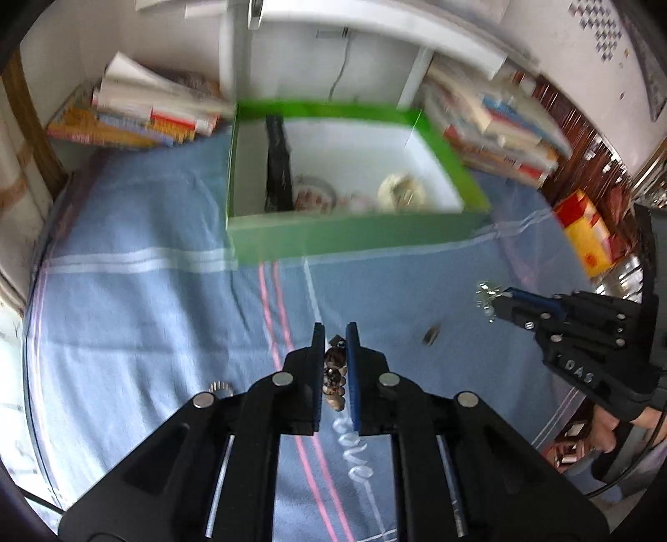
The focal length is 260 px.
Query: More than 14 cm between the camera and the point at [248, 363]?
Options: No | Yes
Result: Yes
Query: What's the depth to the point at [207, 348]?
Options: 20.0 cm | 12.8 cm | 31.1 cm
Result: 20.0 cm
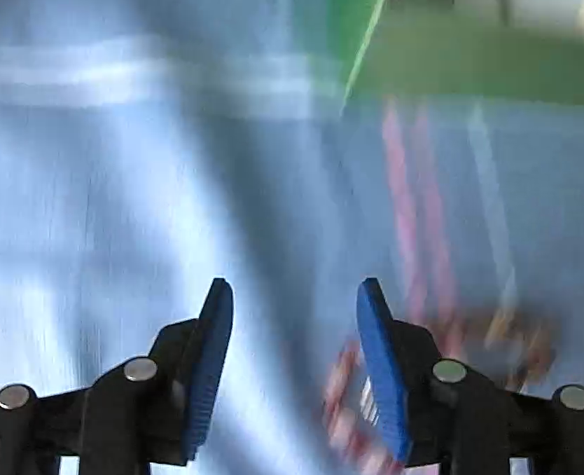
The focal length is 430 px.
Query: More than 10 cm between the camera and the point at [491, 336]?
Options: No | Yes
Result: Yes
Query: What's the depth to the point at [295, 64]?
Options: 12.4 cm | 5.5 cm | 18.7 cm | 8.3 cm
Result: 18.7 cm
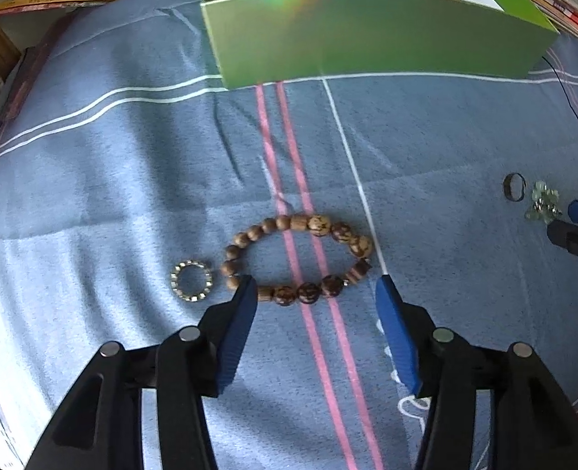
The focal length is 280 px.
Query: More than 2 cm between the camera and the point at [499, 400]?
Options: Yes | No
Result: Yes
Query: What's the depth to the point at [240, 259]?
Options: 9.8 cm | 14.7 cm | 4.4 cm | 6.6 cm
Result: 14.7 cm
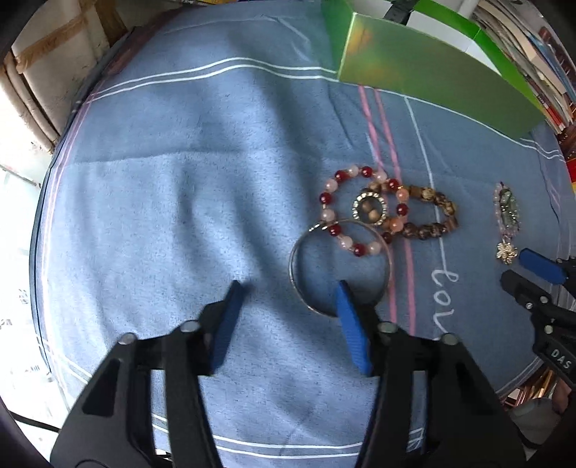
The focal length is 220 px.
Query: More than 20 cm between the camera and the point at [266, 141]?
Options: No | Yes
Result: No
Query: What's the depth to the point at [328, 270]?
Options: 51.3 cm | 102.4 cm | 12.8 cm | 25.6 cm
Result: 12.8 cm
